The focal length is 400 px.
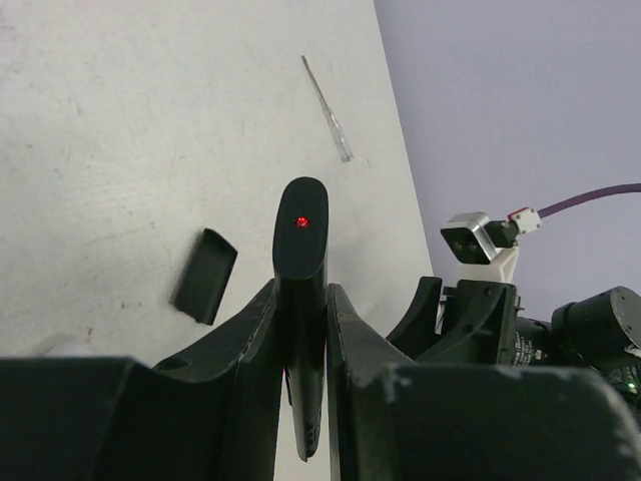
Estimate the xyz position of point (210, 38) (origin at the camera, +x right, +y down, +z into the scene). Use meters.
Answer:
(-0.091, -0.175, 0.332)

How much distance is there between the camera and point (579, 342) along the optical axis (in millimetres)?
301

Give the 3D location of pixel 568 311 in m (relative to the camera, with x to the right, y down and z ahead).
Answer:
(0.204, 0.054, 0.318)

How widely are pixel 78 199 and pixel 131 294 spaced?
63 millimetres

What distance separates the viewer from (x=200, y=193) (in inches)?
11.85

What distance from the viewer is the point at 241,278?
0.327m

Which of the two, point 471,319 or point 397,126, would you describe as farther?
point 397,126

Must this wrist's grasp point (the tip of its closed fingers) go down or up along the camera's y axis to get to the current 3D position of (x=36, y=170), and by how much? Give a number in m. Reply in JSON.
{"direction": "up", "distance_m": 0.057}

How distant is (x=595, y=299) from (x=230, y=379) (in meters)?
0.331

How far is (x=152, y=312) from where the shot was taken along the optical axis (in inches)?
10.03

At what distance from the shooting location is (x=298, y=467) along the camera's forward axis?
0.358 metres

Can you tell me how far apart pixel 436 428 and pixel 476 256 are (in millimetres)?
320

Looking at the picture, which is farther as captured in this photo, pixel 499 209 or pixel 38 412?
pixel 499 209

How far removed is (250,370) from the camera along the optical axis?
0.231 ft

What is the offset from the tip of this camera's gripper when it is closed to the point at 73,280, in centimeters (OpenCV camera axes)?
(-13.1, 0.2, 6.7)

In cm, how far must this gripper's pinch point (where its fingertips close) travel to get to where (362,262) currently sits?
37.3

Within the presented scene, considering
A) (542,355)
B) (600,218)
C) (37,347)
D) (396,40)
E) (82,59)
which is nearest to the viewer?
(37,347)

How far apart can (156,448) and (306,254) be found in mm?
66

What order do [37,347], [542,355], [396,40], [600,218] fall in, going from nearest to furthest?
1. [37,347]
2. [542,355]
3. [600,218]
4. [396,40]

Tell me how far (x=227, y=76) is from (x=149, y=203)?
0.487 ft

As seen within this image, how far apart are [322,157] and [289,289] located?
38.2 centimetres

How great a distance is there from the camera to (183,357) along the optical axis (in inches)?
3.06

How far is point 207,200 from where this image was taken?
30.6 cm

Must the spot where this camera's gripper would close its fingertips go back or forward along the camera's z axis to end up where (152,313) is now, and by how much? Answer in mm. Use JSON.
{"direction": "forward", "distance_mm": 105}

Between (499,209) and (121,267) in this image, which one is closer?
(121,267)

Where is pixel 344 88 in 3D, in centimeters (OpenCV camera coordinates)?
(3.5, -21.5, 54.1)

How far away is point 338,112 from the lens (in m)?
0.513
